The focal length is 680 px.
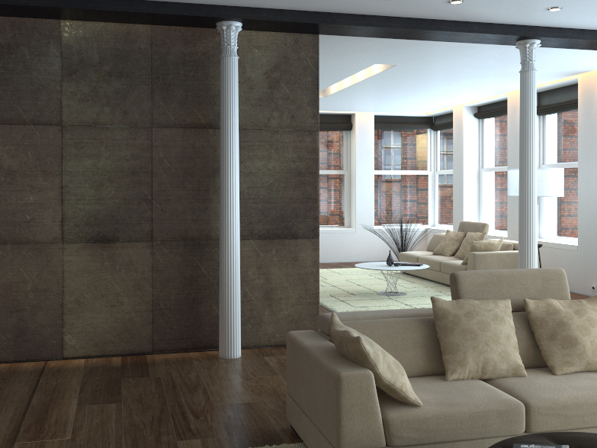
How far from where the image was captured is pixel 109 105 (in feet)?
19.0

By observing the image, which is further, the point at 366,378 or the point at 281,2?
the point at 281,2

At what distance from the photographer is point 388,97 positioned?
1122 cm

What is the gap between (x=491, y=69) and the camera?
340 inches

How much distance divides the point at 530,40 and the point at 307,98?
2236 mm

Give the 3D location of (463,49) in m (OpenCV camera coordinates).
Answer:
(1.81, -1.92, 7.41)

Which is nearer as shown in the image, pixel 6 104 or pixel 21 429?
pixel 21 429

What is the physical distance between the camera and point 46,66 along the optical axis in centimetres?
565

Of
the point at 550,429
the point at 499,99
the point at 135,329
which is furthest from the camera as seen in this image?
the point at 499,99

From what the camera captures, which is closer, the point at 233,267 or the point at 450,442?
the point at 450,442

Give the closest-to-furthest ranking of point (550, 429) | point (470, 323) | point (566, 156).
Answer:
point (550, 429)
point (470, 323)
point (566, 156)

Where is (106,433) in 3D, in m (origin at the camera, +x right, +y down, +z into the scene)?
(-1.14, 1.25, 4.06)

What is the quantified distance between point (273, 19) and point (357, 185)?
8.09 m

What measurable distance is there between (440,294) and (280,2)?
17.0ft

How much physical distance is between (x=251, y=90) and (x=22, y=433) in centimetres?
343

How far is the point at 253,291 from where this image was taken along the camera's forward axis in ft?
20.4

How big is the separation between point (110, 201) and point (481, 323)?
3388 millimetres

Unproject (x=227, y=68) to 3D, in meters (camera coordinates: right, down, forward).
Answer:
(-0.61, -1.34, 5.76)

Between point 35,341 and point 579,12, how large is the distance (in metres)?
5.49

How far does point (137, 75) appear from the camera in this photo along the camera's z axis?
5.85m

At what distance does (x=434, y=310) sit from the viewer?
13.1ft

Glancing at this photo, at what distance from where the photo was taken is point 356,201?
13.6 meters

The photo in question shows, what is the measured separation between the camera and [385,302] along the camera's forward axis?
28.5 ft
